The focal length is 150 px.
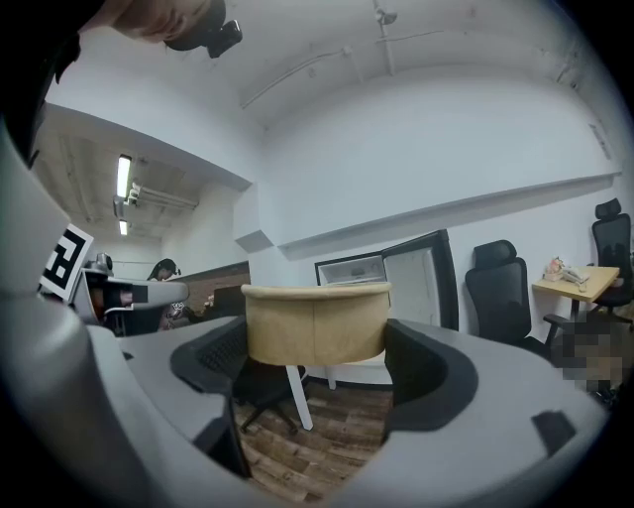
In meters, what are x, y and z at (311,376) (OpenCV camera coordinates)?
(-0.062, 1.257, 1.242)

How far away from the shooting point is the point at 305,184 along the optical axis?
1257mm

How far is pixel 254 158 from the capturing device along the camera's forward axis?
4.502 ft

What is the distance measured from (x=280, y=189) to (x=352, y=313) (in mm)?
1501

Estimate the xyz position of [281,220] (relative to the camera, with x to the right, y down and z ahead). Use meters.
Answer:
(-0.332, -0.280, 1.345)

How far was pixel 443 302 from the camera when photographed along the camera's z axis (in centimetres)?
31.7

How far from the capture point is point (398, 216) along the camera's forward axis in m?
1.01

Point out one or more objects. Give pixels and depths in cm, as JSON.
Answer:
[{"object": "container", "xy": [314, 322], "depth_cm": 6.6}]

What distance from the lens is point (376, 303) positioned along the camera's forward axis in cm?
7.4

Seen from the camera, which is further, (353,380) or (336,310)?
(353,380)

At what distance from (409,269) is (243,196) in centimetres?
153.1

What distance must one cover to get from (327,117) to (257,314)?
1776mm

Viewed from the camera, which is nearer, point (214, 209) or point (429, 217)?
point (429, 217)

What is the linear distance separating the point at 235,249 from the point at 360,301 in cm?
188.4

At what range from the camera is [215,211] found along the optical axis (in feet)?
6.42

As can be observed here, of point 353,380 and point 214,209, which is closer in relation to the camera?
point 353,380

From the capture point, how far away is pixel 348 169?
1.09m

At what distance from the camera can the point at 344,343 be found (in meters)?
0.07
